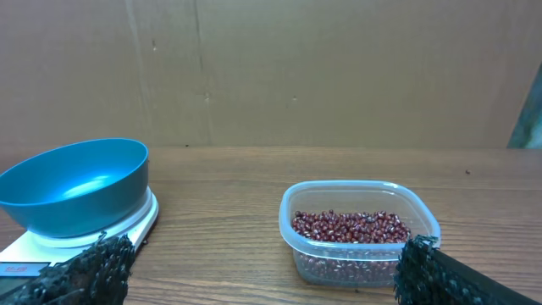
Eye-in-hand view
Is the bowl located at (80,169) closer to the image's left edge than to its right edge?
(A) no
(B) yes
B

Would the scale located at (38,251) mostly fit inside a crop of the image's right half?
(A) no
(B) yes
A

